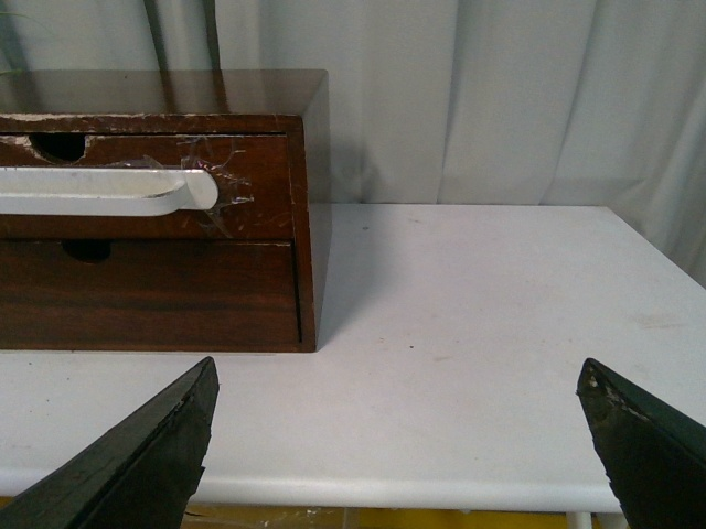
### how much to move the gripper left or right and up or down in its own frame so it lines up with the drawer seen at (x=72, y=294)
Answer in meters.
0.241 meters left and 0.129 meters down

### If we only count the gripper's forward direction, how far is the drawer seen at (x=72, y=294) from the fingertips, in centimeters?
about 22.5 centimeters

